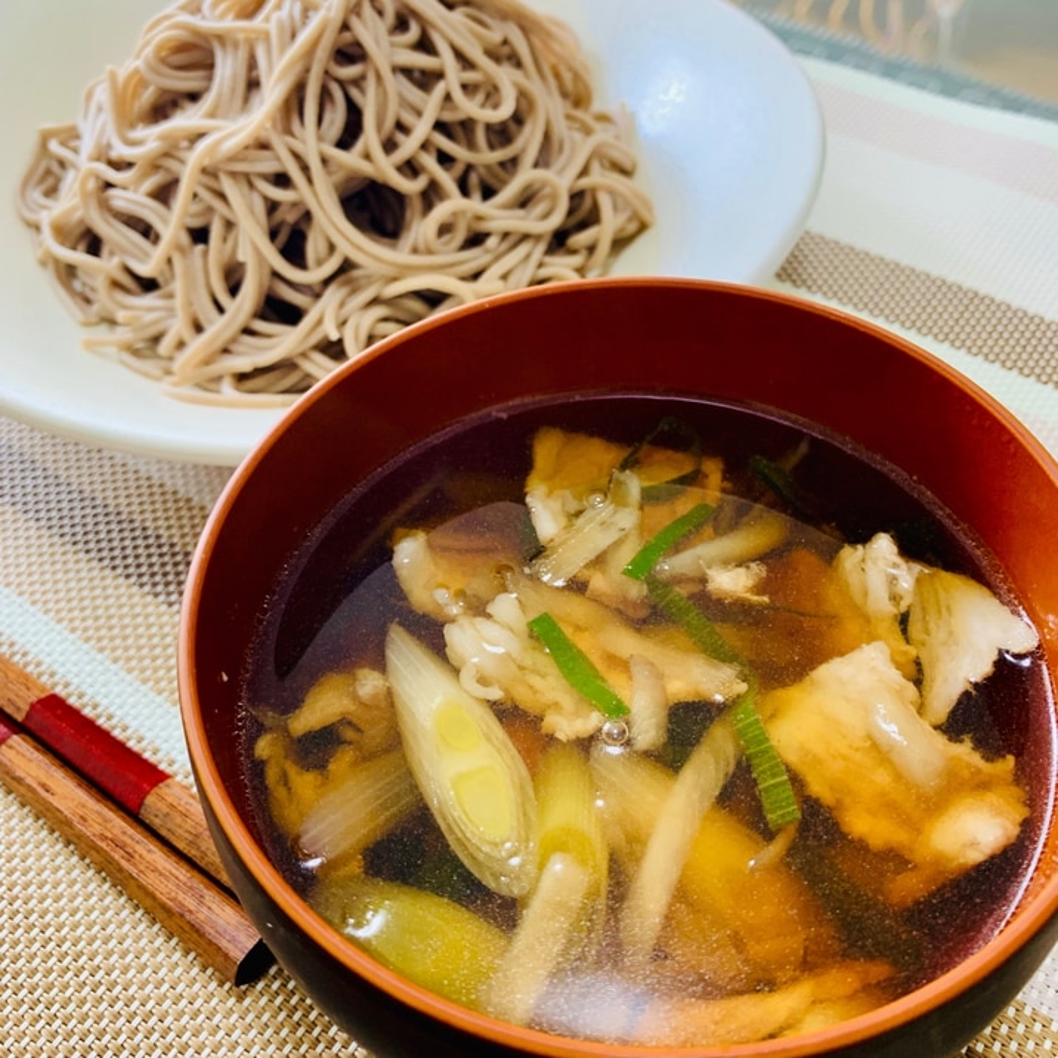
Along the viewing direction, how far away is the chopped green chive near <741, 710>?
A: 22.0 centimeters B: 35.6 centimeters C: 57.8 centimeters
A: 22.0 centimeters
Is the camera closer to pixel <309, 828> than to pixel <426, 519>?
A: No B: Yes
B: Yes
I'd like the distance from the camera to the sliced green onion near <463, 766>.
A: 33.7 centimeters B: 52.8 centimeters C: 21.5 centimeters
C: 21.5 centimeters
Less than 30 centimeters between the lens and pixel <615, 745>?
A: Yes B: No
A: Yes
From the camera, how far is pixel <528, 834>?
A: 45.4 centimeters B: 20.9 centimeters
B: 20.9 centimeters
Could you tell me how far apart the sliced green onion near <463, 766> and the chopped green chive near <741, 710> really are?
A: 5.7 centimeters B: 3.7 centimeters
B: 3.7 centimeters
